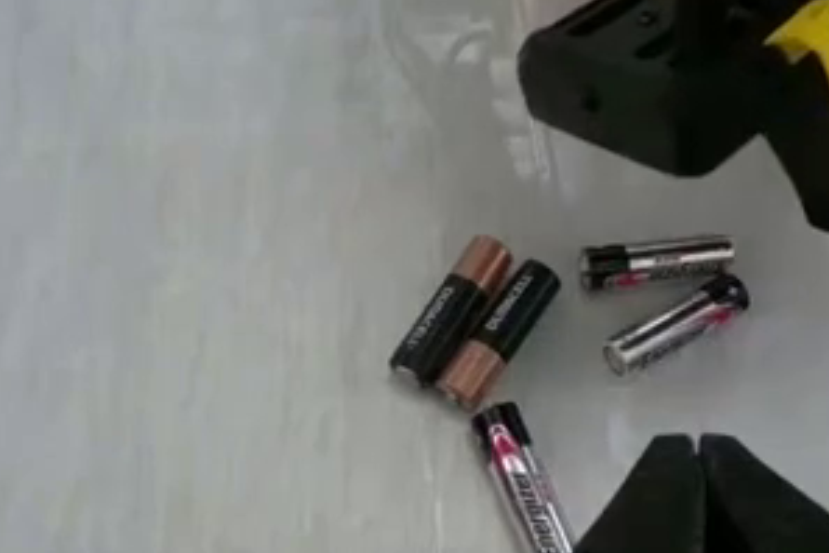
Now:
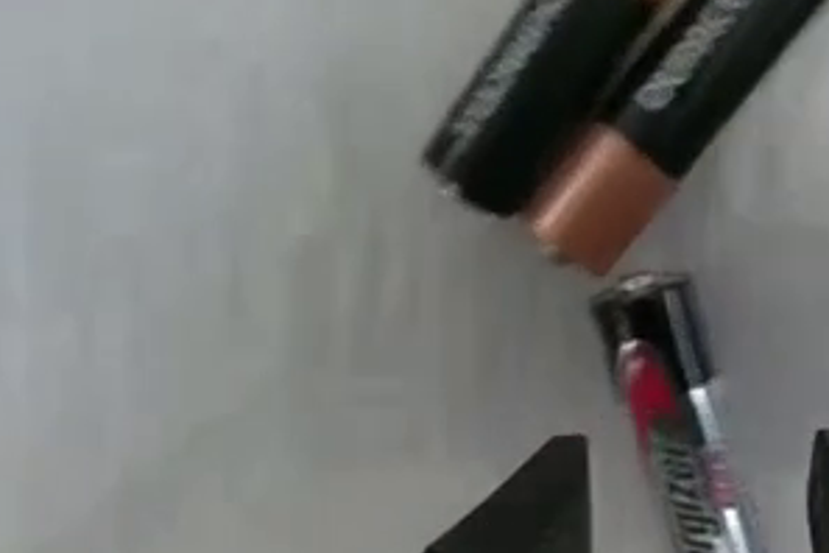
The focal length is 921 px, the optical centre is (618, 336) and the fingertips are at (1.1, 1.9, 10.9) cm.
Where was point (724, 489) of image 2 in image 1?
[545, 492]
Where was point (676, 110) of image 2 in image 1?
[505, 331]
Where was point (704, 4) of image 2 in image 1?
[509, 291]
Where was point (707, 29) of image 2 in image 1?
[511, 300]
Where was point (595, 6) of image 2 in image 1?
[463, 296]
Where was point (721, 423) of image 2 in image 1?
[539, 463]
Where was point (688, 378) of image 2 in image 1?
[521, 442]
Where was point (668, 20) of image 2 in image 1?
[495, 300]
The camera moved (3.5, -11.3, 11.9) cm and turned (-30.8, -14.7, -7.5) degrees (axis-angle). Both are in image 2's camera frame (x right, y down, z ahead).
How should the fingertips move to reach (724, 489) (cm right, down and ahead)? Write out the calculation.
Same point in image 1: (545, 492)
Lens distortion: small
Corrected for the turn = (545, 492) rotated by (30.8, 14.7, 7.5) degrees = (805, -19)
Disparity in y = -19 − 489 = -508 px
Pixels from centre = -19 − 336 = -355 px
Depth = (focal length × move down − pixels from centre × move ahead) ÷ disparity = (921 × (-11.3) − (-355) × 11.9) ÷ (-508) = (-10407.3 − (-4224.5)) ÷ (-508) = -6182.8 ÷ (-508) = 12.2 cm
Right of the camera = (x − centre x) × depth ÷ focal length = (724 − 618) × 12.2 ÷ 921 = 1.4 cm
Down from the camera = (y − centre y) × depth ÷ focal length = (489 − 336) × 12.2 ÷ 921 = 2.0 cm
Offset = (right, down, depth) − fingertips = (1.4, 2.0, 12.2) − (1.1, 1.9, 10.9) = (0.3, 0.1, 1.3) cm
If I closed now, would that point be between the fingertips? maybe
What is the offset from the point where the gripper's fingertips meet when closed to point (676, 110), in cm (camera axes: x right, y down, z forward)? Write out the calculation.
Same point in image 1: (505, 331)
Lens distortion: small
Corrected for the turn = (505, 331) rotated by (30.8, 14.7, 7.5) degrees = (789, -223)
Disparity in y = -223 − 110 = -333 px
Pixels from centre = -223 − 336 = -559 px
Depth = (focal length × move down − pixels from centre × move ahead) ÷ disparity = (921 × (-11.3) − (-559) × 11.9) ÷ (-333) = (-10407.3 − (-6652.1)) ÷ (-333) = -3755.2 ÷ (-333) = 11.3 cm
Right of the camera = (x − centre x) × depth ÷ focal length = (676 − 618) × 11.3 ÷ 921 = 0.7 cm
Down from the camera = (y − centre y) × depth ÷ focal length = (110 − 336) × 11.3 ÷ 921 = -2.8 cm
Offset = (right, down, depth) − fingertips = (0.7, -2.8, 11.3) − (1.1, 1.9, 10.9) = (-0.4, -4.7, 0.4) cm
If I closed now, would that point be between the fingertips? no
